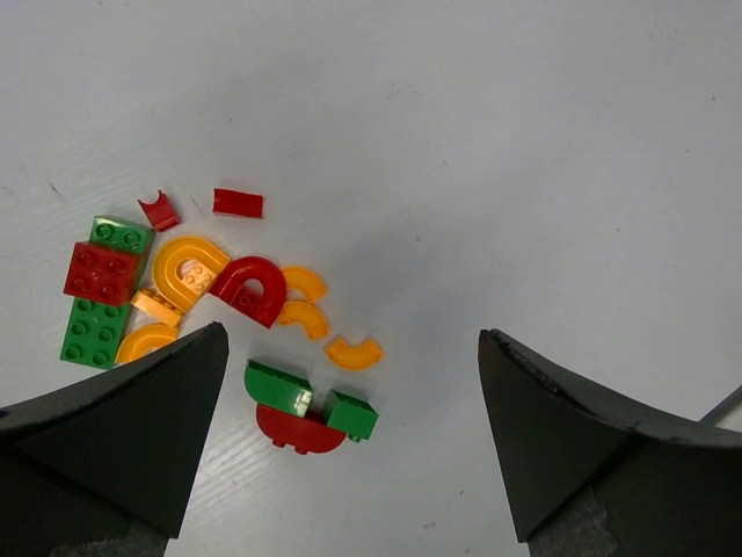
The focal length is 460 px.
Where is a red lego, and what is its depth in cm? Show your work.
Location: (101, 275)
Edges: (95, 302), (108, 249)
Apparent size = √((108 - 95)² + (302 - 249)²) = 55 px
True size ≈ 3.2 cm
Distance = focal length · true size / apparent size = 460 · 3.2 / 55 = 26.8 cm
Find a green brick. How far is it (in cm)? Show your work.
Location: (349, 414)
Edges: (343, 430), (355, 399)
Apparent size = √((355 - 343)² + (430 - 399)²) = 33 px
True size ≈ 2.2 cm
Distance = focal length · true size / apparent size = 460 · 2.2 / 33 = 30.7 cm
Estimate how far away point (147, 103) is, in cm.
30.3
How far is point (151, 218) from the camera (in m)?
0.291
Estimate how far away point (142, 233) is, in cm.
28.3
